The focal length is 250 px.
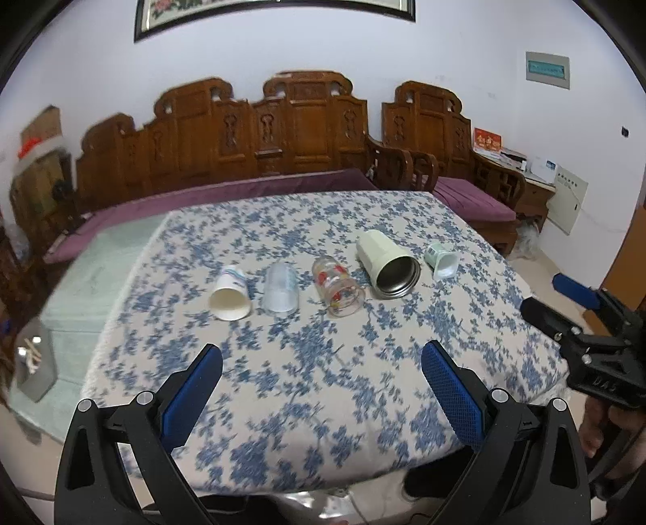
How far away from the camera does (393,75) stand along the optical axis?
3.763 ft

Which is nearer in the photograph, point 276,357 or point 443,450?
point 443,450

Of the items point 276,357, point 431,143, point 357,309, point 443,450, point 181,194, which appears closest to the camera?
point 443,450

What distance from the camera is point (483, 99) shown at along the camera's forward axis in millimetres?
1215

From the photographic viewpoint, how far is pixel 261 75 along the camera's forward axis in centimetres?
107.1

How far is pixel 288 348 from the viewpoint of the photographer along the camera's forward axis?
1.193 ft

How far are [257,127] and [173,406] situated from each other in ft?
4.92

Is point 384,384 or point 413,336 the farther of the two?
point 413,336

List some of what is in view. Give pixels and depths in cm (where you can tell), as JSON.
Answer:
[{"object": "clear plastic cup", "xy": [280, 288]}, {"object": "small pale cup", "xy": [442, 260], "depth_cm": 47.5}, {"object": "paper cup", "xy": [229, 293], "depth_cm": 37.7}, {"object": "printed glass", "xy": [336, 288]}, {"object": "cream tumbler", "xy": [387, 259], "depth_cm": 40.1}]

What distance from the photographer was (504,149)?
138.3cm

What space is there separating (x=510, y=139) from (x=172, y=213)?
7.676 ft

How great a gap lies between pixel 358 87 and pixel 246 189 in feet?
3.04

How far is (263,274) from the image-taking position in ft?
1.63

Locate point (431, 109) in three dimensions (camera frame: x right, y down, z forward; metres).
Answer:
(0.722, -1.097, 1.264)

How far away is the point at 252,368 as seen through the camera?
1.097 feet

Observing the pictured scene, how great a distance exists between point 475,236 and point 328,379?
24.08 inches

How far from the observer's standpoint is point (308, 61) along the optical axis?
1059mm

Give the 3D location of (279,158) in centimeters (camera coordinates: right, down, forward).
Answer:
(-25.3, -67.8, 132.0)
